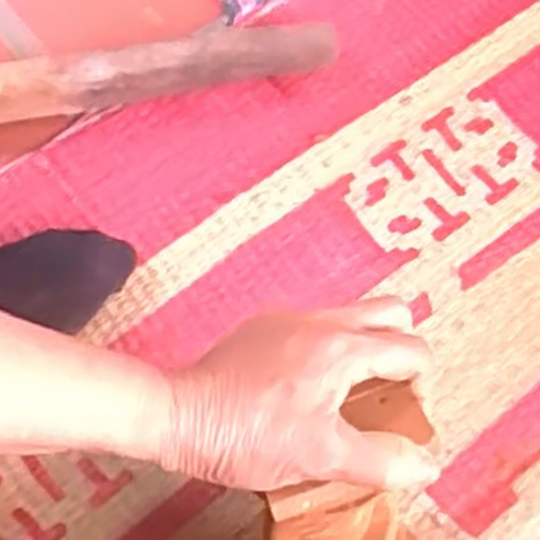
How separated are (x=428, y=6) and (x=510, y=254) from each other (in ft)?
0.694

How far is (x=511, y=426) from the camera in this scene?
0.608m

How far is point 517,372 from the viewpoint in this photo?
2.043 ft

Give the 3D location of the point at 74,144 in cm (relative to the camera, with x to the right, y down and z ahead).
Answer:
(-13.9, -9.1, 69.3)

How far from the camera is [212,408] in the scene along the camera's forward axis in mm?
408

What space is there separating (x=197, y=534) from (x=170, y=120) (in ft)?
0.962

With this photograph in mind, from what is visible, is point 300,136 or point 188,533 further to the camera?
point 300,136

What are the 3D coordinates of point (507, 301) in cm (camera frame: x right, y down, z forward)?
(16.1, 2.1, 64.1)

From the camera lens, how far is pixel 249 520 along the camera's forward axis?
0.591 meters

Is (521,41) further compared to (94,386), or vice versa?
(521,41)

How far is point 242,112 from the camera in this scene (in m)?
0.706

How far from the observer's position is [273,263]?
65.4 centimetres

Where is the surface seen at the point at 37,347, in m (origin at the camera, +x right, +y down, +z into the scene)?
(-0.088, 0.029, 0.379)

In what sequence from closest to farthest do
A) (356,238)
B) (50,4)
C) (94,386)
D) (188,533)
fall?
(94,386), (188,533), (356,238), (50,4)

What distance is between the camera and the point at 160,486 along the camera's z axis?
599mm

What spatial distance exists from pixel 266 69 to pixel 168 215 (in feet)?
0.418

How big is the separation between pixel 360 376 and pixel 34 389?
0.138 metres

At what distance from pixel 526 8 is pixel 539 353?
0.276 meters

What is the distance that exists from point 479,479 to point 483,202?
19.1cm

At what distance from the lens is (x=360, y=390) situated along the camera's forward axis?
444 millimetres

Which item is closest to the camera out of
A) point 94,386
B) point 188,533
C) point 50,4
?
point 94,386

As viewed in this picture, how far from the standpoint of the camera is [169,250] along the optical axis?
65.9 cm
